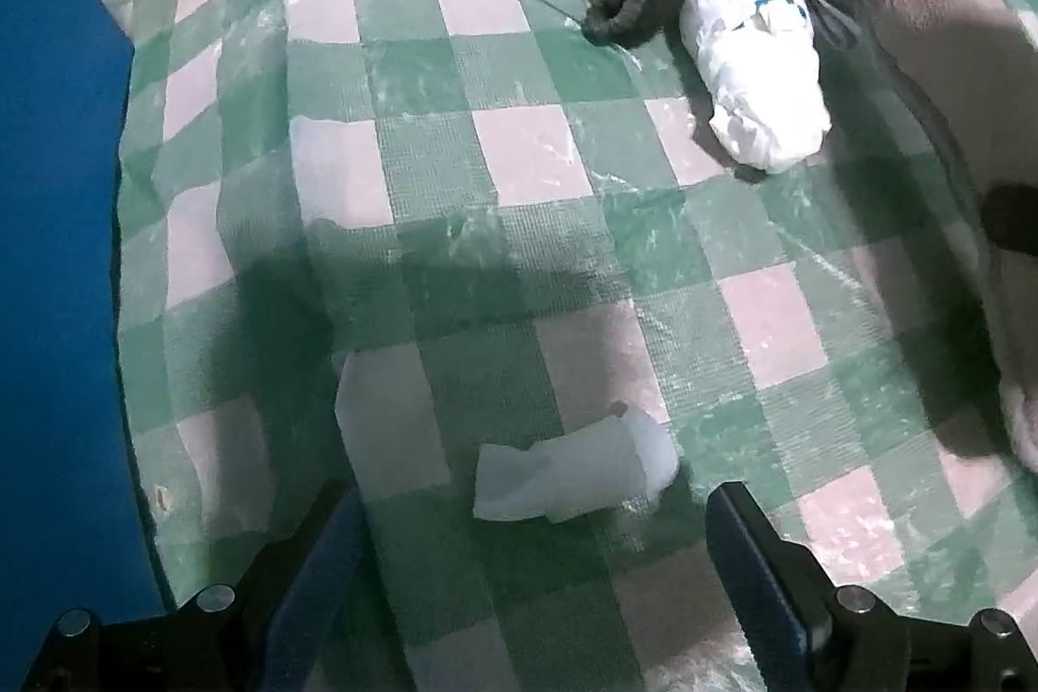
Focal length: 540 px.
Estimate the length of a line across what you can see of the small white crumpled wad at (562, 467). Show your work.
Physical size ≈ 5.0 cm
Endpoints: (475, 487), (676, 443)
Size in pixels = √((676 − 475)² + (487 − 443)²) = 206 px
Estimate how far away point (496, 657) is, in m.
0.113
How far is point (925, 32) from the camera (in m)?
0.110
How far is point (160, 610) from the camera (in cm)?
11.4
